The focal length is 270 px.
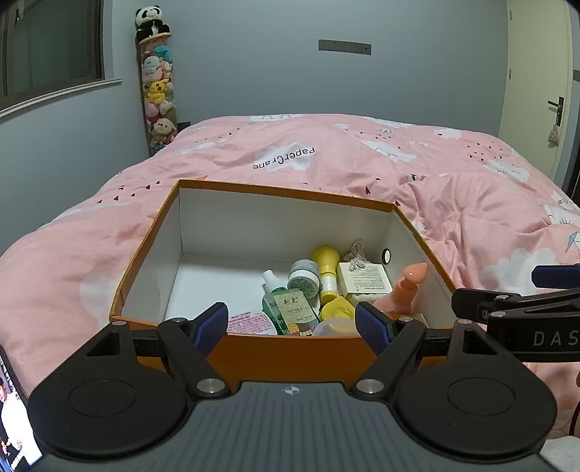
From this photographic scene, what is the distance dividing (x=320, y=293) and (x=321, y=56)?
6.684 feet

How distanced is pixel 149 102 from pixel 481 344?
2.316 meters

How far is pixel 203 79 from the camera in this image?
1.814 metres

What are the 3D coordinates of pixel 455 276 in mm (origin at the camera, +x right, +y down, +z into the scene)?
(252, 53, 358)

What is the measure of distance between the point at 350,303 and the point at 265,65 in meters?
2.049

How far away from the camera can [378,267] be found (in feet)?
1.210

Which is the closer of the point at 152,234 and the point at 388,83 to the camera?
the point at 152,234

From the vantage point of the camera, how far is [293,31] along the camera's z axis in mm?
1608

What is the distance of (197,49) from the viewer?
5.454ft

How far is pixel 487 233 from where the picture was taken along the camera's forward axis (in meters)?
0.338

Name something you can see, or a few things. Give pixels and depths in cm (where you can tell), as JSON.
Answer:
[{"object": "door", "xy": [536, 90]}, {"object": "white carton", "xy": [364, 277], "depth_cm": 34.8}, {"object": "yellow bottle", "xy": [326, 271], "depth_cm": 35.5}, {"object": "phone screen", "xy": [14, 425]}, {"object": "orange box", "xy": [290, 352], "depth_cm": 15.3}, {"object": "green bottle", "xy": [290, 307], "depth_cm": 28.9}]

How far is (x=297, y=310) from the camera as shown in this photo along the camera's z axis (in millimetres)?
285

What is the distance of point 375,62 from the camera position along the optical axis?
171.8 centimetres

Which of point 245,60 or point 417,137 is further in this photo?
point 245,60

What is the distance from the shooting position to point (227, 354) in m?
0.151

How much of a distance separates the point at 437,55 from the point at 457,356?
249.5cm

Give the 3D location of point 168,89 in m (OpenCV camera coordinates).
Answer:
(-0.961, -1.191, 1.731)

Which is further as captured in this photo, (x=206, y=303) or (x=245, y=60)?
(x=245, y=60)
